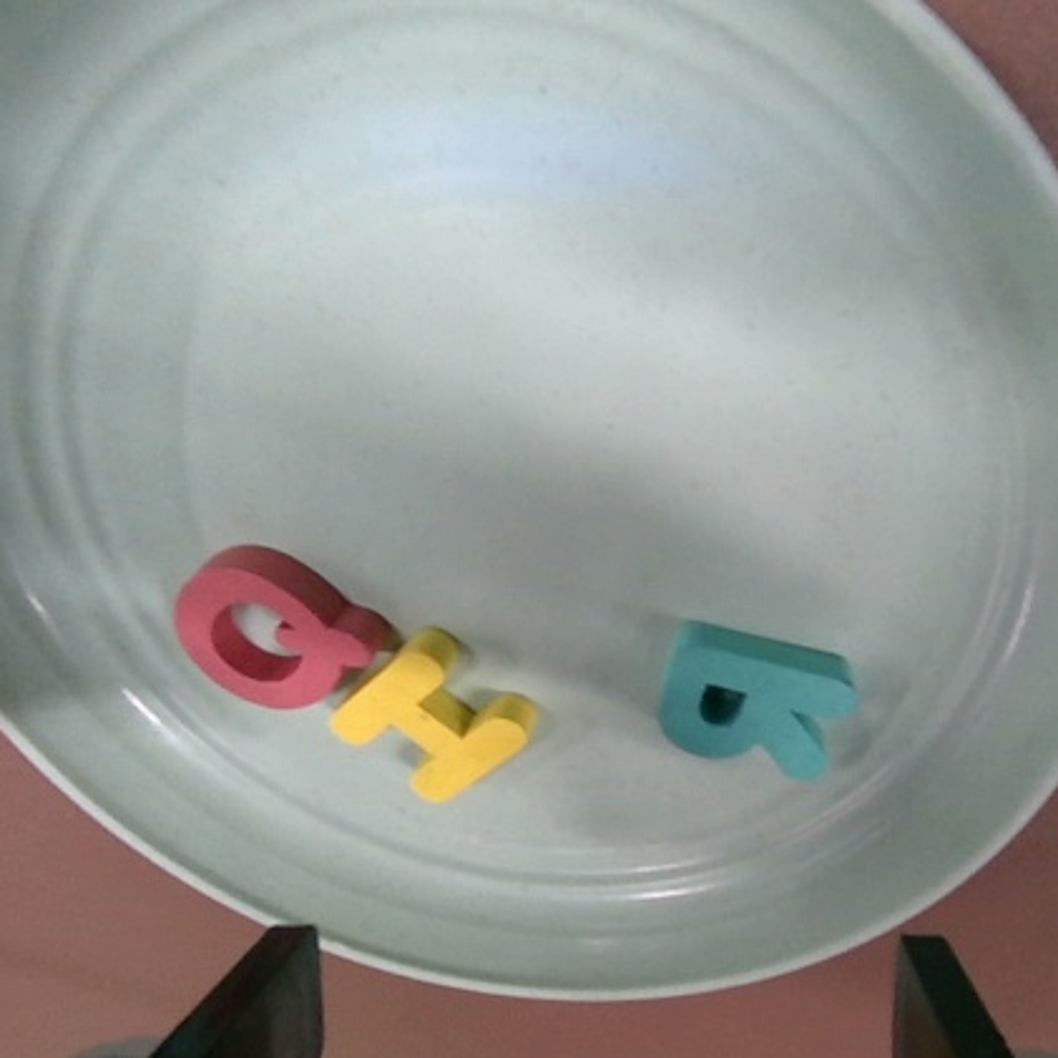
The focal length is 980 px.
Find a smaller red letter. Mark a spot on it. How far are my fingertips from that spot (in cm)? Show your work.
Where the fingertips would meet: at (610, 982), depth ≈ 16.4 cm
Smaller red letter: at (330, 639), depth ≈ 17.9 cm
Forward = object depth − fingertip depth = 17.9 − 16.4 = 1.5 cm
Right of the fingertips ≈ -5.2 cm
Down from the fingertips ≈ -5.8 cm
Distance = √(forward² + right² + down²) = √(1.5² + (-5.2)² + (-5.8)²) = 7.9 cm
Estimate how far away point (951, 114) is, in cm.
11.3
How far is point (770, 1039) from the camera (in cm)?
25.8
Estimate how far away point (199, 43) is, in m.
0.130
